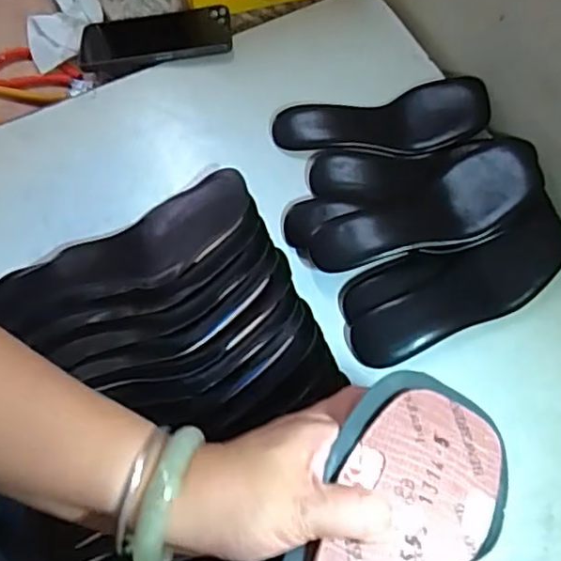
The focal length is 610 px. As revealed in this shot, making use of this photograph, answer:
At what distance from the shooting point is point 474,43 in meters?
0.600

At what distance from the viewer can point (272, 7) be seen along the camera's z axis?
2.275 ft

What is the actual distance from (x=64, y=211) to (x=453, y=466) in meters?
0.430

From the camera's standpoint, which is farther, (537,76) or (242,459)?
(537,76)

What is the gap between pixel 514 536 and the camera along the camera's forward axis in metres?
0.494

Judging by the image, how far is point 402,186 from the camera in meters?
0.565

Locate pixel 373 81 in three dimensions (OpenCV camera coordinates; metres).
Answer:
(0.100, -0.214, 0.635)

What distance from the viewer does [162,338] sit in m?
0.500

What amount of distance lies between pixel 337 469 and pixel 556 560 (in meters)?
0.277

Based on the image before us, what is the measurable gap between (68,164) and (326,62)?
0.948 feet

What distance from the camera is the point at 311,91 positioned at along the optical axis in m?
0.628

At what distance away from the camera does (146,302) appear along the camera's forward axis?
1.686ft

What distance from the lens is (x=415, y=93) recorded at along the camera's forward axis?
620mm

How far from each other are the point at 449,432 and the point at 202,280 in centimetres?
24.5

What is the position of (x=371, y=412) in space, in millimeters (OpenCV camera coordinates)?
(52, 73, 348)

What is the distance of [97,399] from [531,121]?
487mm

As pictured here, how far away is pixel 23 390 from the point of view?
310 millimetres

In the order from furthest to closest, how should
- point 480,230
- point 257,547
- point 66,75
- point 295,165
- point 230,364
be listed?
1. point 66,75
2. point 295,165
3. point 480,230
4. point 230,364
5. point 257,547

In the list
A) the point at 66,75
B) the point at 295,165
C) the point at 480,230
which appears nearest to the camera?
the point at 480,230

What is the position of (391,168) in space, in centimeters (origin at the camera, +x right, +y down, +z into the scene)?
(10.9, -11.0, 58.6)

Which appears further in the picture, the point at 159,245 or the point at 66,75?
the point at 66,75

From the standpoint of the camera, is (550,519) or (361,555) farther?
(550,519)

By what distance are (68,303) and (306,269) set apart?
0.671 ft
